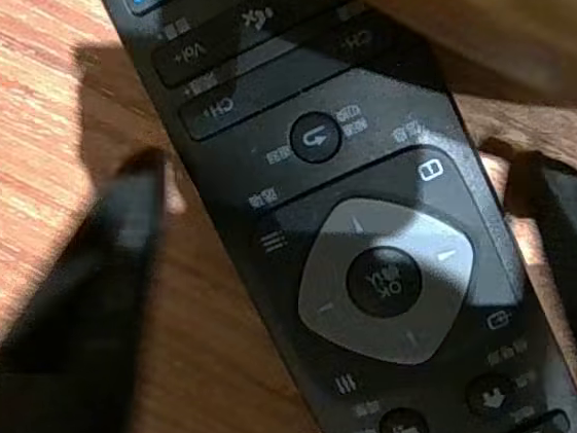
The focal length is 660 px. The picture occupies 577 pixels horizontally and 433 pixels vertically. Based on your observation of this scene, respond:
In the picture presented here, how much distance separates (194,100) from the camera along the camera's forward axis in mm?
102

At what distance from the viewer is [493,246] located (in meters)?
0.10

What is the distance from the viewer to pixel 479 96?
0.434ft

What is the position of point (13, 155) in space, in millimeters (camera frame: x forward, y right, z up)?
(141, -60, 13)

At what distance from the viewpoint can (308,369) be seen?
0.10m

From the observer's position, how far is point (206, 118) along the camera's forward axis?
0.10 metres

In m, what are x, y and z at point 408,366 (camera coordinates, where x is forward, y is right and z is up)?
(0.103, 0.018, -0.023)

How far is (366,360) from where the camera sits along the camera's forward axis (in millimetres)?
103

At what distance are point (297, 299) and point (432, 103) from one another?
0.04 metres

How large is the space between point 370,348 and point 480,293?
0.72 inches

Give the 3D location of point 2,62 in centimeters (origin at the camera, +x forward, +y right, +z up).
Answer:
(13.7, -6.1, 3.3)

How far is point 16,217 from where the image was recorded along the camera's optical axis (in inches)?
5.68

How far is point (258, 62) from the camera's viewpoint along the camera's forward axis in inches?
3.88

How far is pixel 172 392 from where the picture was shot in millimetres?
151
